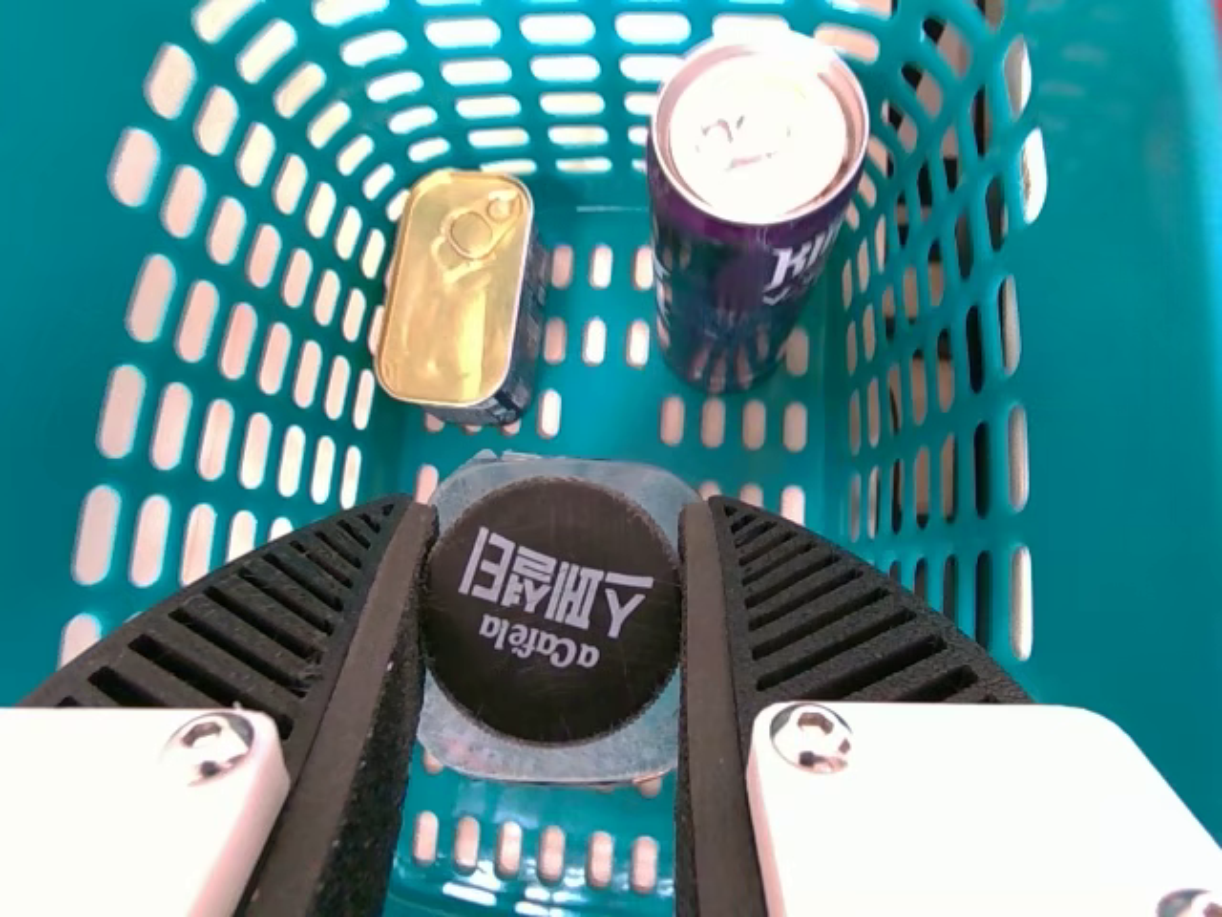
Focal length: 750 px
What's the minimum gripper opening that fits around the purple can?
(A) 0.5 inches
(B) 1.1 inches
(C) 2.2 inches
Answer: (C)
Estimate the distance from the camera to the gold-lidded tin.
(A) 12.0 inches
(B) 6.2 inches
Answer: (A)
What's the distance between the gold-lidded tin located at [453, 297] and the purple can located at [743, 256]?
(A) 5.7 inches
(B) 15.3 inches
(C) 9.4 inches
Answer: (A)
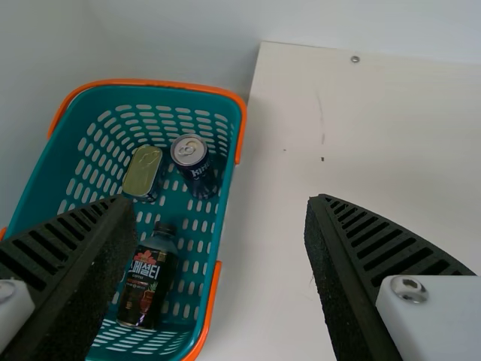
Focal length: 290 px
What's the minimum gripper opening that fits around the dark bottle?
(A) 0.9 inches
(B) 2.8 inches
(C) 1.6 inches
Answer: (B)
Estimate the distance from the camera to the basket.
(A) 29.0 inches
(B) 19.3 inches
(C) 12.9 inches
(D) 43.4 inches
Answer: (C)
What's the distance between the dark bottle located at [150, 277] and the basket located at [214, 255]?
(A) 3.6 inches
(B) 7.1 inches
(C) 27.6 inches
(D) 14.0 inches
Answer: (B)
